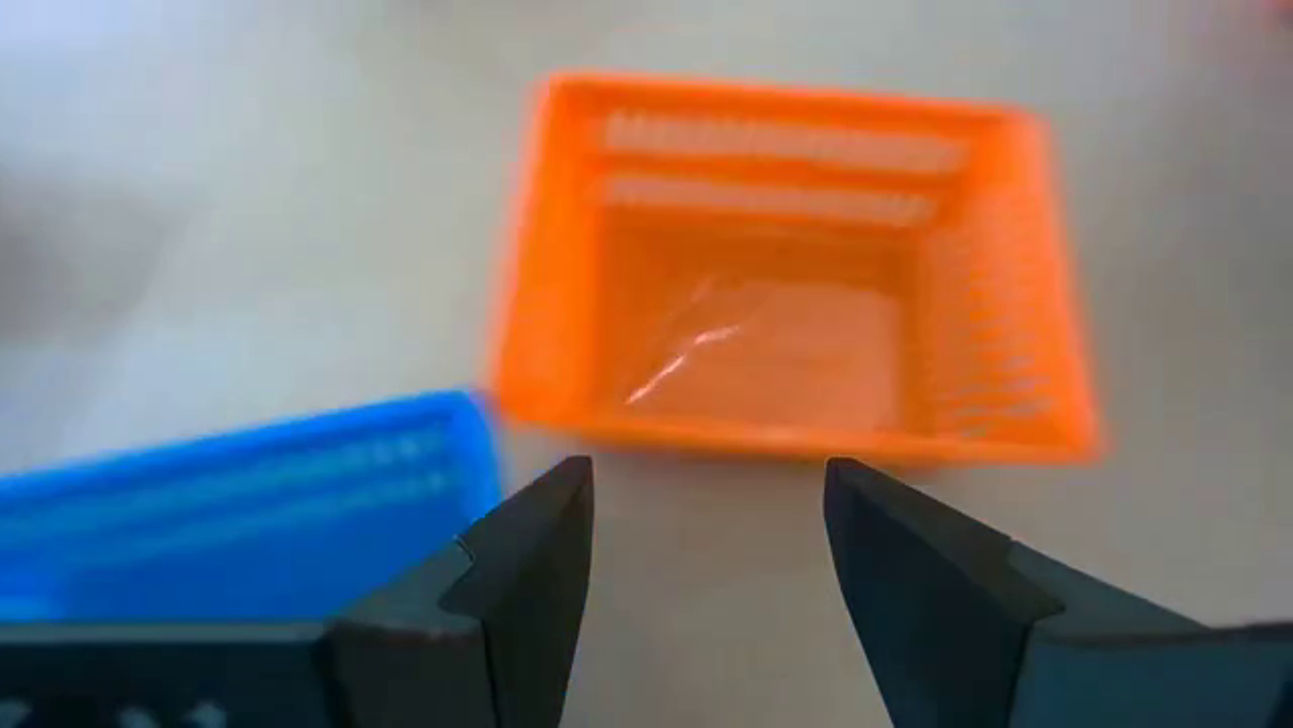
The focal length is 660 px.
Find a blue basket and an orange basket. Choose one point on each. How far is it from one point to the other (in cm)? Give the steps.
Blue basket: pixel (253, 524), depth ≈ 19.8 cm
Orange basket: pixel (792, 296), depth ≈ 24.3 cm
Offset in the image plane ≈ 18.9 cm
Depth offset = 24.3 − 19.8 = 4.5 cm
Straight-line distance = √(offset in the image plane² + depth offset²) = √(18.9² + 4.5²) = 19.4 cm
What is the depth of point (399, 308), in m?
0.239
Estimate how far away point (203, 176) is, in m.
0.258
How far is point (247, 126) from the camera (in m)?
0.267
